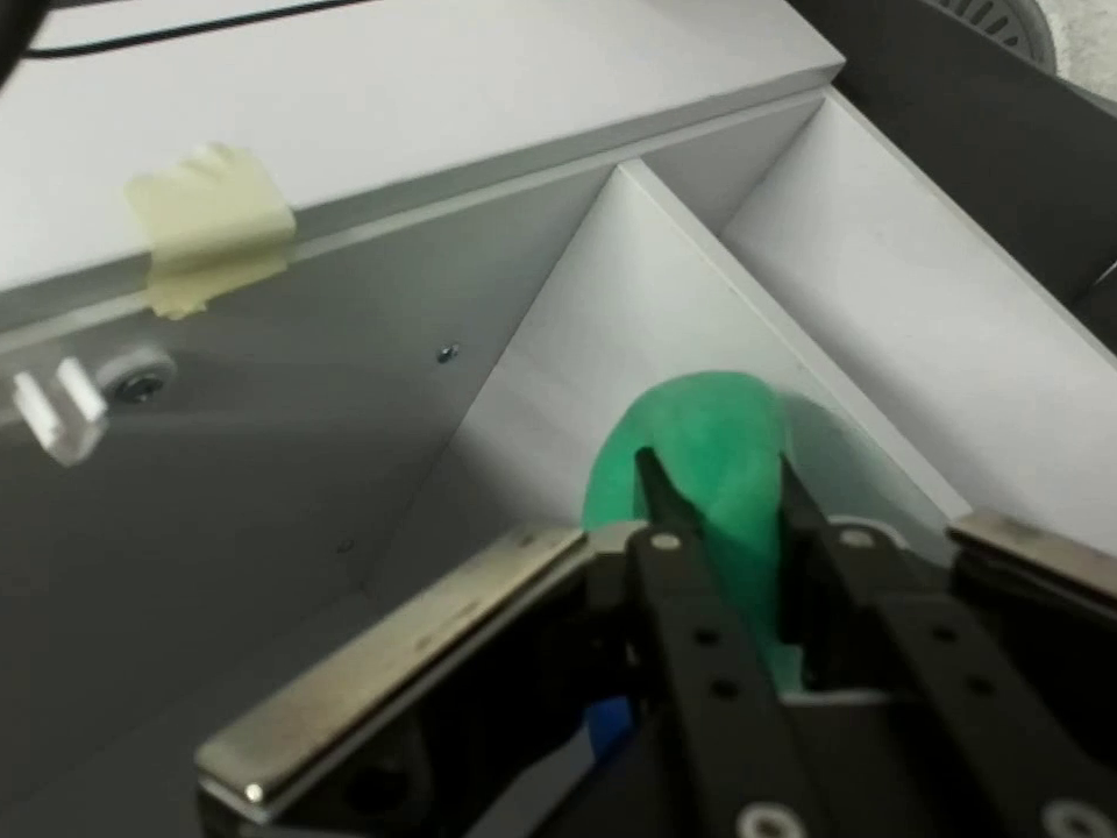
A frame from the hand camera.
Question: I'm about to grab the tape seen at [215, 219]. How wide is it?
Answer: 2.3 centimetres

